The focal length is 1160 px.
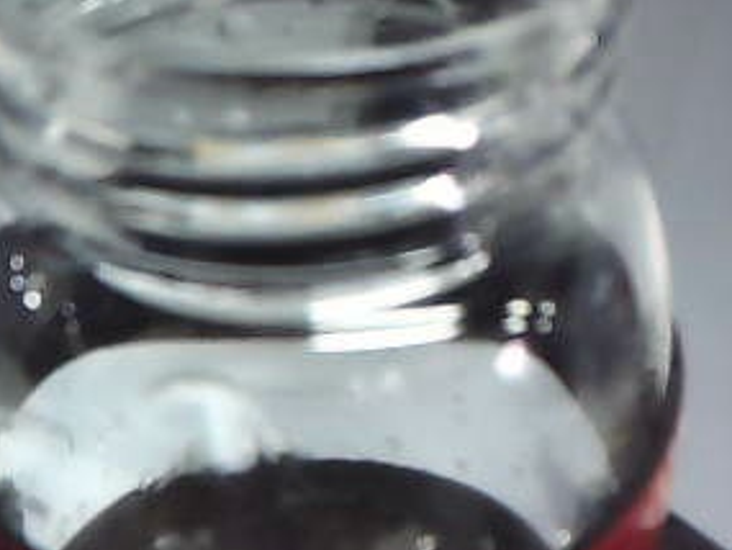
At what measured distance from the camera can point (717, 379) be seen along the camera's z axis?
0.680ft

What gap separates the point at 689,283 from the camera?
20.7 centimetres

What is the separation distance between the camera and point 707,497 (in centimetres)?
21.5

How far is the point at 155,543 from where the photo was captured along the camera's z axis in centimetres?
7.3

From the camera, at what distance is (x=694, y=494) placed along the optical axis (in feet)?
0.714
